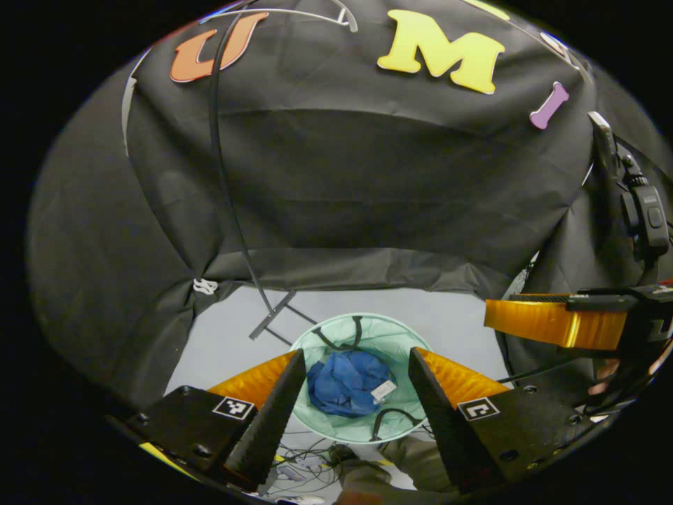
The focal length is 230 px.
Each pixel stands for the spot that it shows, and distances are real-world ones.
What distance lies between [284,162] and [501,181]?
0.68 meters

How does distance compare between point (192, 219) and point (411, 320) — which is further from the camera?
point (411, 320)

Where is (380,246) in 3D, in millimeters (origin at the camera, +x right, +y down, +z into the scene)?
(159, -25, 805)

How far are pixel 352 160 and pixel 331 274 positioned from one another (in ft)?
1.78

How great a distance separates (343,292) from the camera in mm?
1042

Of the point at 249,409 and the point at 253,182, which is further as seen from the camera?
the point at 253,182

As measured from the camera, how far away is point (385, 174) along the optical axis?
1.911ft

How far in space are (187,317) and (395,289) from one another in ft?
3.39

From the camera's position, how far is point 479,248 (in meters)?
0.78

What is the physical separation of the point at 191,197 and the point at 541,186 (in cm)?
122.1

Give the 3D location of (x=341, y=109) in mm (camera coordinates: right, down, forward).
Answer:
(0, -396, 442)

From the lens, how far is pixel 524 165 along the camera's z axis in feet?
1.58

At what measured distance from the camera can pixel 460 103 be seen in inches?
15.36

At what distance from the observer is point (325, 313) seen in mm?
956

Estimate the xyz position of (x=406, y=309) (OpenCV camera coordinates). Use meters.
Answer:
(0.316, 0.299, 0.960)

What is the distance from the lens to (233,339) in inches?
33.24

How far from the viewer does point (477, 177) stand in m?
0.56

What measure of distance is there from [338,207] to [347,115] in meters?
0.32

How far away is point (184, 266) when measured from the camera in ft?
2.67

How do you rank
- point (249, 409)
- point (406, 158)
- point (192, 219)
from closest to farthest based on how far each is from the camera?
point (249, 409), point (406, 158), point (192, 219)

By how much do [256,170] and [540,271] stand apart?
3.856 ft

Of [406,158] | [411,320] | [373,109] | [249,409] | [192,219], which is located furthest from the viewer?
[411,320]

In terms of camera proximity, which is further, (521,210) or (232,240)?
(232,240)
